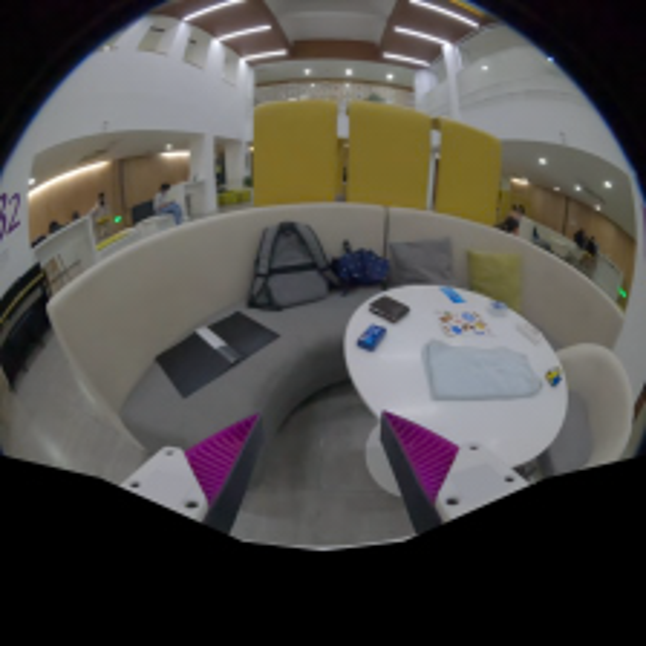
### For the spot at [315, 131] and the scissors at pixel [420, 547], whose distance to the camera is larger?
No scissors visible

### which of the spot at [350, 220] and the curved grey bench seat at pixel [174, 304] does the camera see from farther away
spot at [350, 220]

